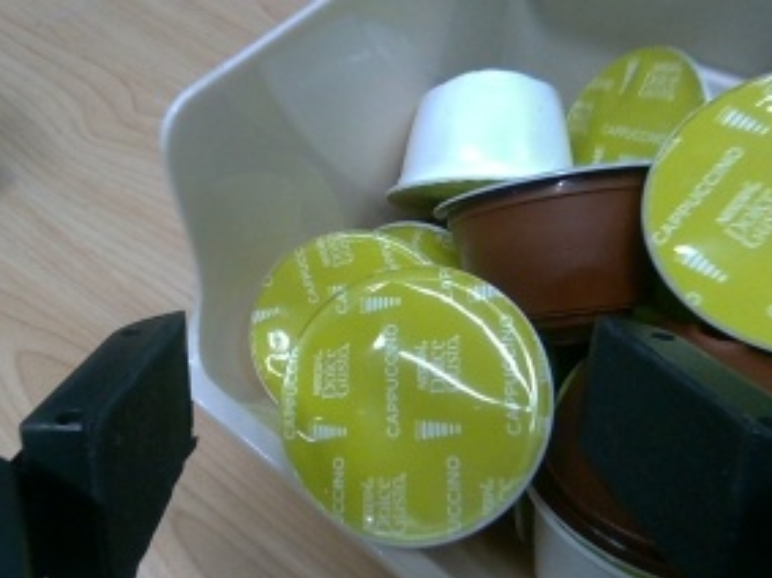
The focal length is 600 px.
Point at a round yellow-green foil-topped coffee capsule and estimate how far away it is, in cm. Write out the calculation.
Position in the image: (418, 383)
Opposite edges: (417, 268), (417, 543)
Apparent span = 543 - 268 = 275 px
True span: about 5.3 cm
Distance from the camera = focal length * true span / apparent span = 600 * 5.3 / 275 = 11.6 cm
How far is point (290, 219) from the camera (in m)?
0.152
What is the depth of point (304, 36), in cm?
12.5
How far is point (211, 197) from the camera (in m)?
0.128
